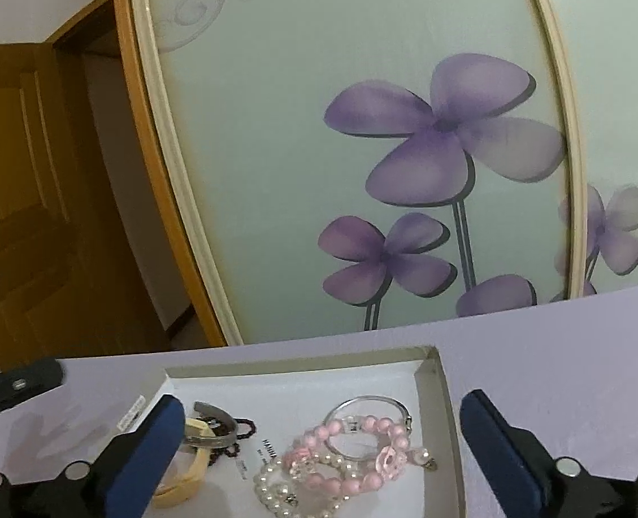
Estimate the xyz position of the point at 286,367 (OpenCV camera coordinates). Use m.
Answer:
(-0.031, 0.104, 0.325)

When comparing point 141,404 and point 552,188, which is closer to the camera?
point 141,404

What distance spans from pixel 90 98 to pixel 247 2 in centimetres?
158.7

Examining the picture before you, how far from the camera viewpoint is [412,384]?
0.282 metres

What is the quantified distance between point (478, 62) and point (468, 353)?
54.3cm

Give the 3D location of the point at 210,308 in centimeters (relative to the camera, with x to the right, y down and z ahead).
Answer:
(-25.3, 11.1, 78.1)

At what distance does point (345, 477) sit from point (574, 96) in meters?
0.755

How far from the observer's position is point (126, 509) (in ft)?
0.197

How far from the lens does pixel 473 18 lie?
501mm

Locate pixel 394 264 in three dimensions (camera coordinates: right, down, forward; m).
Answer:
(0.155, 0.010, 0.704)

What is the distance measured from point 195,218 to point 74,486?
27.89 inches

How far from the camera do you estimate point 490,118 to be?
0.570 m

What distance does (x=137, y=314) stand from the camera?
1.735 metres

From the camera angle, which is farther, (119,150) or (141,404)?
(119,150)

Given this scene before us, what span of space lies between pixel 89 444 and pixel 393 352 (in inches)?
13.52

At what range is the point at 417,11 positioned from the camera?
0.516 metres

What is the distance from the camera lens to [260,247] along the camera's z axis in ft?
2.408

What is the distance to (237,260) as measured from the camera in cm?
75.2

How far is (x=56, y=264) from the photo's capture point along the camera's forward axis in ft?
3.985

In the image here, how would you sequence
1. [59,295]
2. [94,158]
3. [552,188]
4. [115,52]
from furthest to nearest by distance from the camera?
[115,52] > [94,158] > [59,295] > [552,188]

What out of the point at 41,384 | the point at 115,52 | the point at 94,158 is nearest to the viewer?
the point at 41,384

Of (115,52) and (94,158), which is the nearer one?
(94,158)

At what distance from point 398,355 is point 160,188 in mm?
617
